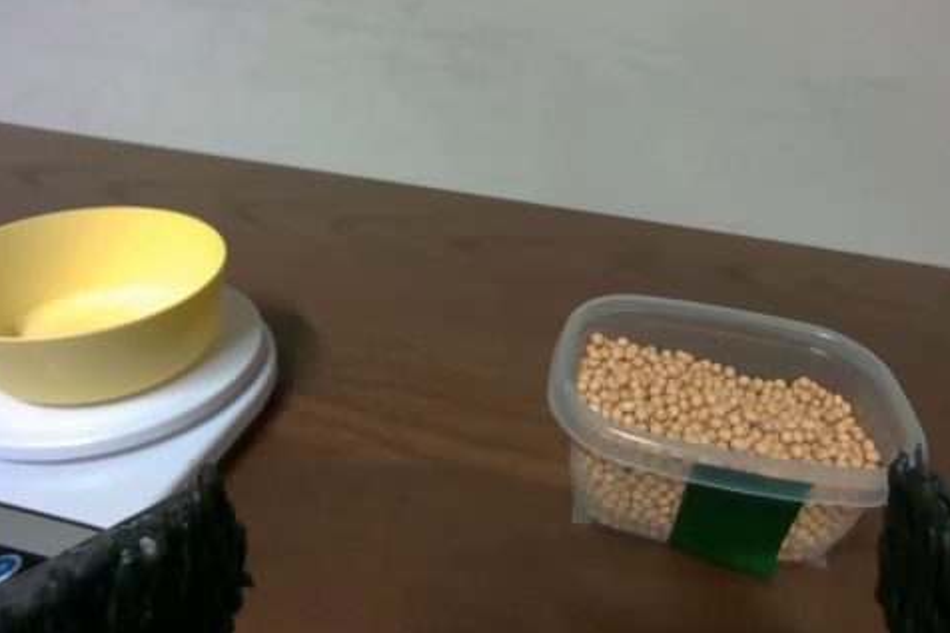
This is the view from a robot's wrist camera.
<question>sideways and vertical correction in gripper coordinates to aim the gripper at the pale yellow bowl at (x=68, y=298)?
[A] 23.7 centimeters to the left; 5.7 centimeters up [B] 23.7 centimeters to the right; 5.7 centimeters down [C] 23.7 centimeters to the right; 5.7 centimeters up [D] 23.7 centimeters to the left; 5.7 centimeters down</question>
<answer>D</answer>
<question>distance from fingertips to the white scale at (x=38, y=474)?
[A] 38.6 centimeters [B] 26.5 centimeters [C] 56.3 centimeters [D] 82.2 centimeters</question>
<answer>B</answer>
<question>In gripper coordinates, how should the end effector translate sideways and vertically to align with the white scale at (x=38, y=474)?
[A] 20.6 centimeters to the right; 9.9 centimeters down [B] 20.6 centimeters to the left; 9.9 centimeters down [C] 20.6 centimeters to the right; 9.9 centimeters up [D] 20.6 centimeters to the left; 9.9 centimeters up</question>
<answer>B</answer>
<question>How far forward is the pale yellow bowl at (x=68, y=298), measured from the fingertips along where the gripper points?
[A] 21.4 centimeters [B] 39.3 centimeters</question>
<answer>A</answer>
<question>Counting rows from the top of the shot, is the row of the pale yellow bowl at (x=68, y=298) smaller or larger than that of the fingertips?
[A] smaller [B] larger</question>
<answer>A</answer>
